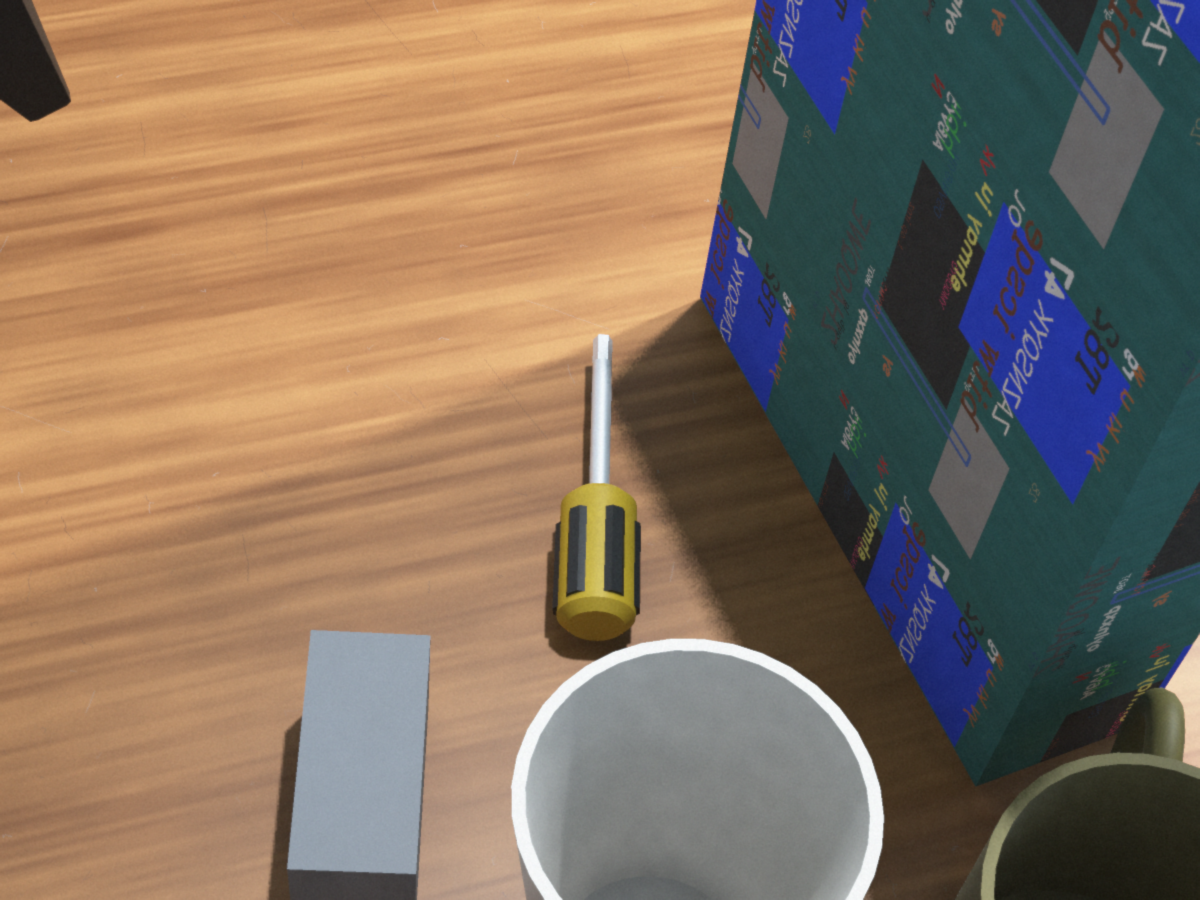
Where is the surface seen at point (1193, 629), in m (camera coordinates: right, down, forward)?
(0.159, 0.048, 0.551)

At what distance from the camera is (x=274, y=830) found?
22.03 inches

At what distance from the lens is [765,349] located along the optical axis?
0.638 metres

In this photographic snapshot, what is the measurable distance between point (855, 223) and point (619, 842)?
17.6 centimetres

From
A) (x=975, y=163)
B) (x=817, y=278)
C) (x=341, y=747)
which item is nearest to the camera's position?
(x=975, y=163)

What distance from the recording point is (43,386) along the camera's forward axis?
638mm

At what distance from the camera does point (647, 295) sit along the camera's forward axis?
0.678 metres

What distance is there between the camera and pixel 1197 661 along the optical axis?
0.614 metres

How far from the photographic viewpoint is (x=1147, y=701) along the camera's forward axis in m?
0.531

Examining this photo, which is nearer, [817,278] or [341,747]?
[341,747]

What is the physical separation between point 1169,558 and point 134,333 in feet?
1.081

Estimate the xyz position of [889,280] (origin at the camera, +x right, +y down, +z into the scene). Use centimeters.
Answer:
(7.7, -4.5, 54.4)

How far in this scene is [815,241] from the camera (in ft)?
1.905

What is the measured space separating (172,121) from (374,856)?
301 millimetres

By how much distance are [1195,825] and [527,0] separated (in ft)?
1.292

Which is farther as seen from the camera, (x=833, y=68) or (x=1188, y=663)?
(x=1188, y=663)

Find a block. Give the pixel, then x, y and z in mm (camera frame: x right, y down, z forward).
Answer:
[360,768], at (-61, 82, 528)

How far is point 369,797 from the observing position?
523 millimetres

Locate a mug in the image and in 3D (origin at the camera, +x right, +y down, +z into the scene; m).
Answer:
(1104,821), at (0.129, 0.095, 0.527)
